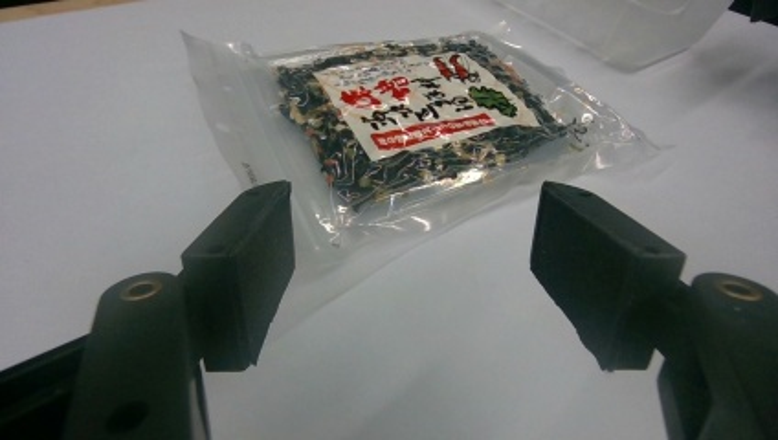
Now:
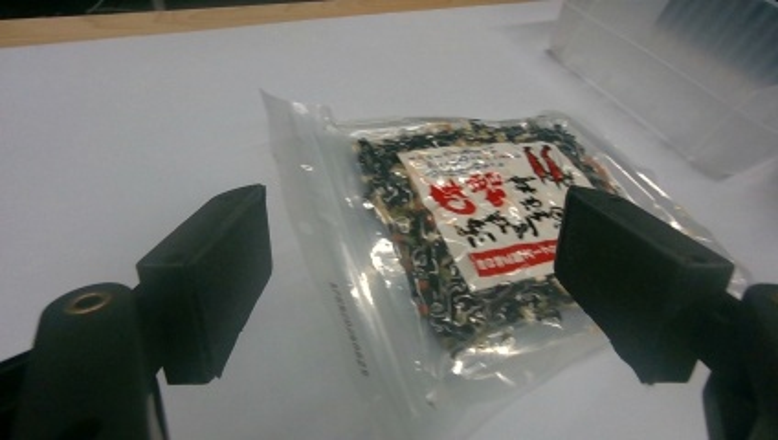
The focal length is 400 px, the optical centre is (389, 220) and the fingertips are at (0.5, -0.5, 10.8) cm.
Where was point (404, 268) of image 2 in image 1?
[313, 152]
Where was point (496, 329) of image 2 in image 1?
[396, 188]
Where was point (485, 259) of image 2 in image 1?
[386, 138]
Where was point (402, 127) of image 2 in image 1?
[319, 52]
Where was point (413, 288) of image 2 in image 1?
[322, 166]
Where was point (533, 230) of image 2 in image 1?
[433, 113]
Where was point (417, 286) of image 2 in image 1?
[325, 164]
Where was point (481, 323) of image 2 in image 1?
[380, 183]
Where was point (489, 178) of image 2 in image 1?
[396, 81]
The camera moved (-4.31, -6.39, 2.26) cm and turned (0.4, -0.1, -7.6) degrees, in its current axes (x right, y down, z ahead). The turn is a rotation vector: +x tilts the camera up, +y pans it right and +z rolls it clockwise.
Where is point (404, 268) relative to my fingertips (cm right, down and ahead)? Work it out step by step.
Same point in image 1: (313, 152)
Lens distortion: small
With the camera's turn undone = (313, 152) rotated by (-0.4, 0.1, 7.6) degrees = (323, 145)
Parallax in y = 145 − 268 = -123 px
Pixels from centre = 145 − 220 = -75 px
Depth = (focal length × move down − pixels from centre × move ahead) ÷ parallax = (400 × (-6.39) − (-75) × 2.26) ÷ (-123) = (-2556 − (-169.5)) ÷ (-123) = -2386.5 ÷ (-123) = 19.4 cm
Right of the camera = (x − centre x) × depth ÷ focal length = (404 − 389) × 19.4 ÷ 400 = 0.7 cm
Down from the camera = (y − centre y) × depth ÷ focal length = (268 − 220) × 19.4 ÷ 400 = 2.3 cm
Offset = (right, down, depth) − fingertips = (0.7, 2.3, 19.4) − (0.5, -0.5, 10.8) = (0.2, 2.8, 8.6) cm
Between the fingers? no
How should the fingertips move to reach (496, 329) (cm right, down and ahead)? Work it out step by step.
Same point in image 1: (396, 188)
Lens distortion: small
With the camera's turn undone = (396, 188) rotated by (-0.4, 0.1, 7.6) degrees = (401, 192)
Parallax in y = 192 − 329 = -137 px
Pixels from centre = 192 − 220 = -28 px
Depth = (focal length × move down − pixels from centre × move ahead) ÷ parallax = (400 × (-6.39) − (-28) × 2.26) ÷ (-137) = (-2556 − (-63.28)) ÷ (-137) = -2492.72 ÷ (-137) = 18.2 cm
Right of the camera = (x − centre x) × depth ÷ focal length = (496 − 389) × 18.2 ÷ 400 = 4.9 cm
Down from the camera = (y − centre y) × depth ÷ focal length = (329 − 220) × 18.2 ÷ 400 = 5.0 cm
Offset = (right, down, depth) − fingertips = (4.9, 5.0, 18.2) − (0.5, -0.5, 10.8) = (4.4, 5.5, 7.4) cm
Between the fingers? no
